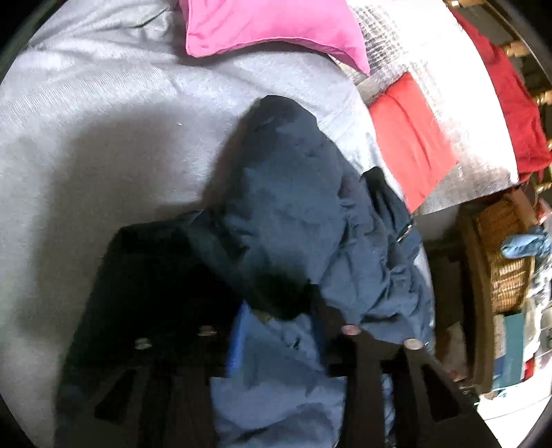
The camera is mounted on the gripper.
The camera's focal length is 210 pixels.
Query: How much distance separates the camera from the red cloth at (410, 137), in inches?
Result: ~19.7 inches.
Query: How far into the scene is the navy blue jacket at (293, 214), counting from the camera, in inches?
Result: ~4.4 inches.
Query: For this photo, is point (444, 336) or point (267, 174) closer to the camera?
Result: Point (267, 174).
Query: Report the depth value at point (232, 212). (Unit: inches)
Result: ~3.9 inches.
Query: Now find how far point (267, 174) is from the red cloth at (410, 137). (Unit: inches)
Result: ~24.8 inches.
